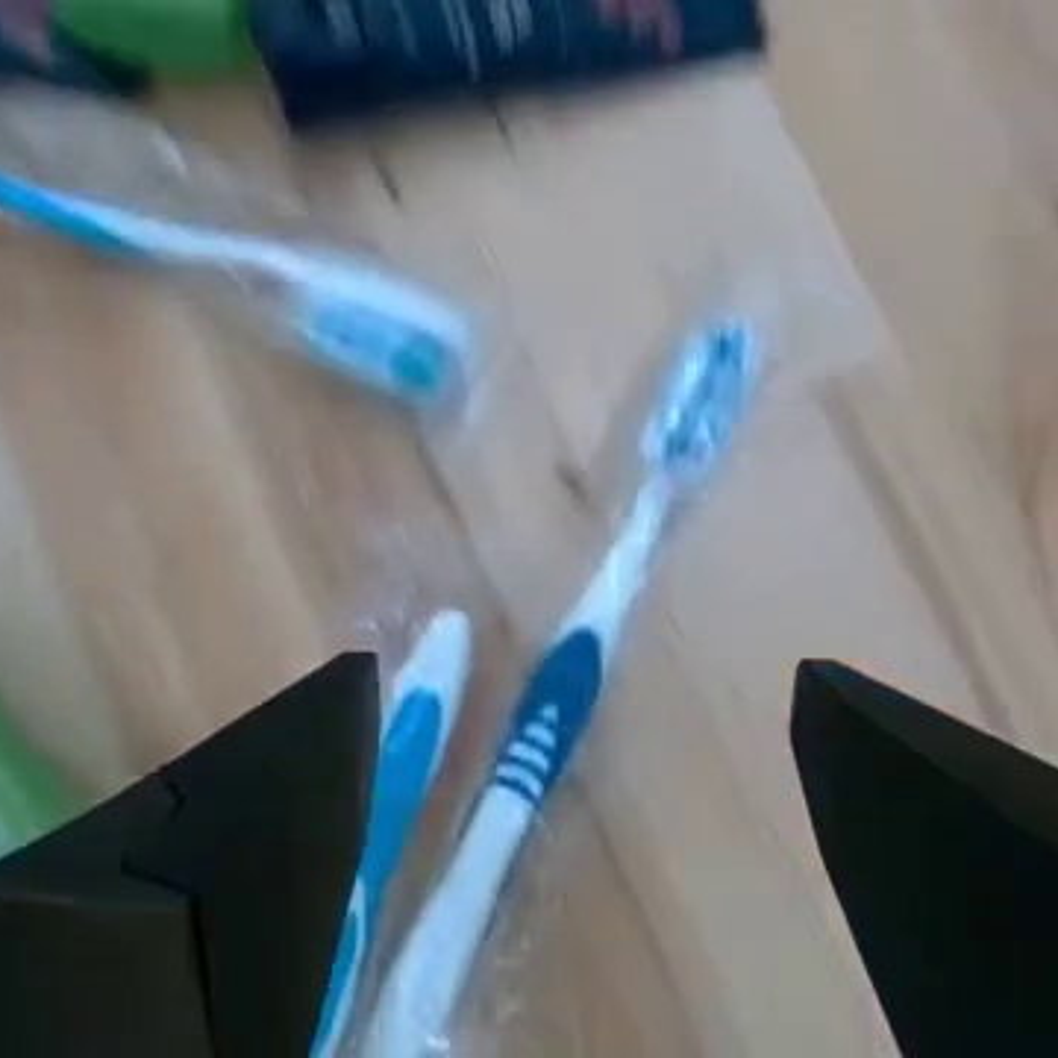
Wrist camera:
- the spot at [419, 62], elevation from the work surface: 1.8 cm
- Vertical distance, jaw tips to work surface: 7.9 cm
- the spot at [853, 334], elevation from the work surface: 0.0 cm
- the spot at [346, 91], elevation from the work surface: 1.6 cm
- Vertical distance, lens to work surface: 19.0 cm
